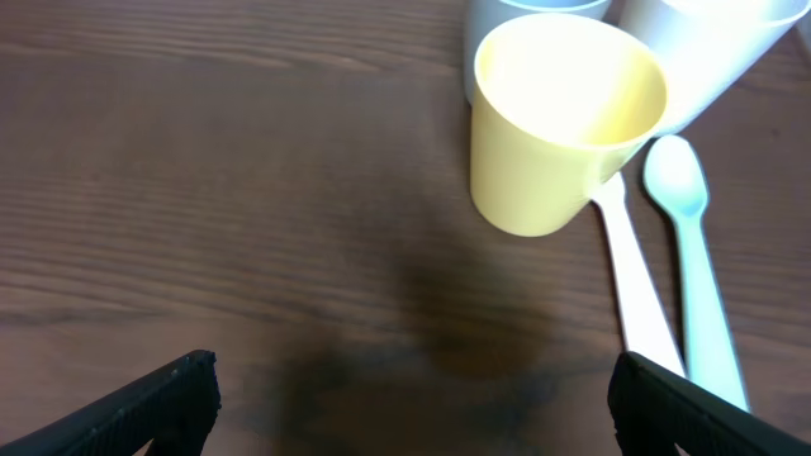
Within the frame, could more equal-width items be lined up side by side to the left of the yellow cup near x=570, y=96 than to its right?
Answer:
yes
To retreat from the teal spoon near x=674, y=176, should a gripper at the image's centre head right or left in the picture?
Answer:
left
